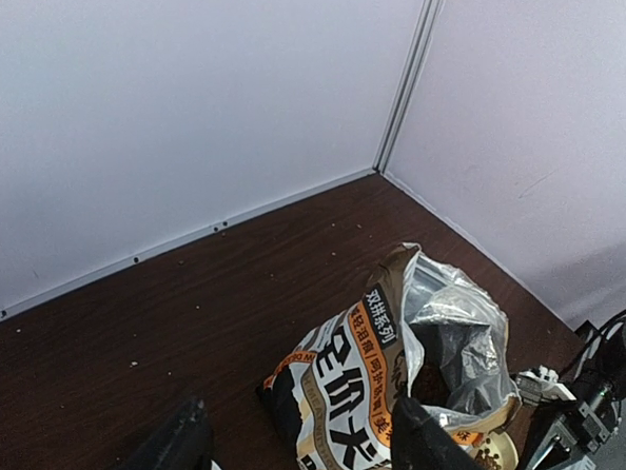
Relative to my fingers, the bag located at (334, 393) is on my right.
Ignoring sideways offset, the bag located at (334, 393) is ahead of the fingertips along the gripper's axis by 13.0cm.
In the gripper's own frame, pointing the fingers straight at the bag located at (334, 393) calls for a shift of 2.8cm right and 14.5cm down.
